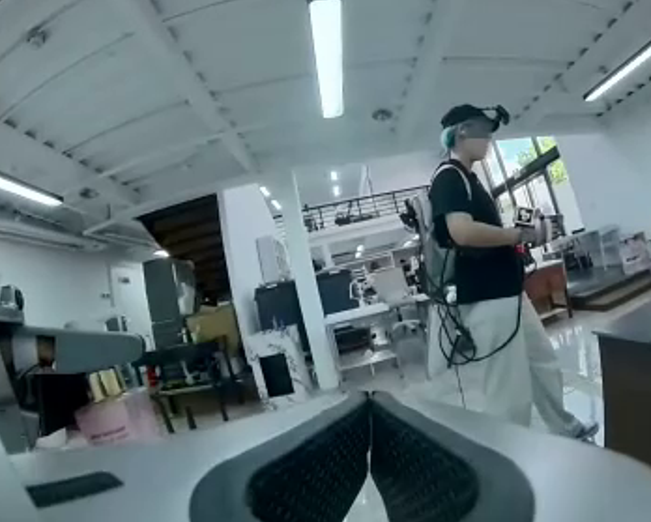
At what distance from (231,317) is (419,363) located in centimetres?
236.5

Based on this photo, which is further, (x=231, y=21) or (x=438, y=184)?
(x=231, y=21)

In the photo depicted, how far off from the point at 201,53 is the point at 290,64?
0.708 m

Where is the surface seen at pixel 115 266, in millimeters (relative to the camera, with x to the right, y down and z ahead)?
(-3936, 119, 4809)

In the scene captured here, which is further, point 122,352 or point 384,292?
point 384,292

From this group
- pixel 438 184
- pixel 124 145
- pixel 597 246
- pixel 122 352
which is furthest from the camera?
pixel 597 246

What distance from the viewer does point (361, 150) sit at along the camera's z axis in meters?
3.414

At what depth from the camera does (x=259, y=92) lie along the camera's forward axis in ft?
7.669

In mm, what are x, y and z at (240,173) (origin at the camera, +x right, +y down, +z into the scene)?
(-1089, -1094, 3467)

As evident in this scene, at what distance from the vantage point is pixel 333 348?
322.0 centimetres

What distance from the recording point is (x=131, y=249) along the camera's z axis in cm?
534.2

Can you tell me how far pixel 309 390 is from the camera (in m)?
2.951

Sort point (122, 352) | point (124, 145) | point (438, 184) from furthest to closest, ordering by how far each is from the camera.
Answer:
point (124, 145)
point (438, 184)
point (122, 352)

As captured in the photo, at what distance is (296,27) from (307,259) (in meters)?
2.320

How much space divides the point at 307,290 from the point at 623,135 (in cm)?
519.2

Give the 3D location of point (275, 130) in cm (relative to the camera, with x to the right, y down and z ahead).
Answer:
(-57.7, -143.8, 297.6)

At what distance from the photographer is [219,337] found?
3269 millimetres

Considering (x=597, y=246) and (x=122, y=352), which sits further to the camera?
(x=597, y=246)

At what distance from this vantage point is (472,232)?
2.848ft

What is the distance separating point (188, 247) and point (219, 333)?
1757 mm

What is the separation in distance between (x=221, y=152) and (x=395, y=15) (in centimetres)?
239.7

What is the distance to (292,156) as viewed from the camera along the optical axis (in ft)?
11.216

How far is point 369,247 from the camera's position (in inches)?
197.40
